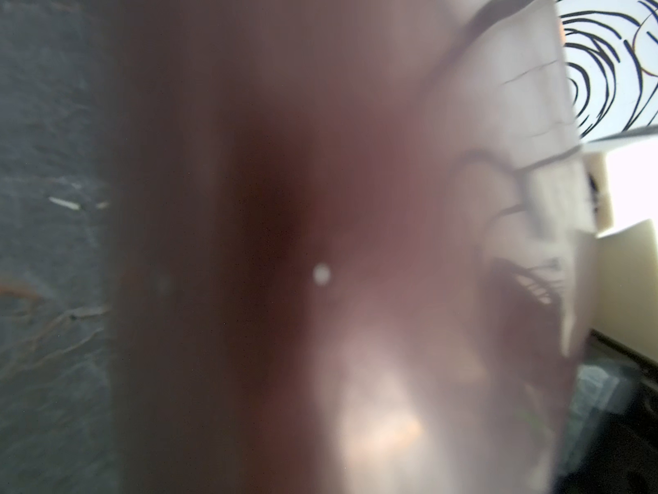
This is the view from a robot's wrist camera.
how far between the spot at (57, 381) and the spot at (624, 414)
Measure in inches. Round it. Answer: Roughly 7 in
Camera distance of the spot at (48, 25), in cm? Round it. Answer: Roughly 6 cm
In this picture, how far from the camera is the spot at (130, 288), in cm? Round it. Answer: Roughly 7 cm
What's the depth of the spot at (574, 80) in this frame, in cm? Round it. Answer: Roughly 52 cm
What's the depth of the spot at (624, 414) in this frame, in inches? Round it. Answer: Roughly 4 in
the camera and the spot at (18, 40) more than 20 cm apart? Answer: No
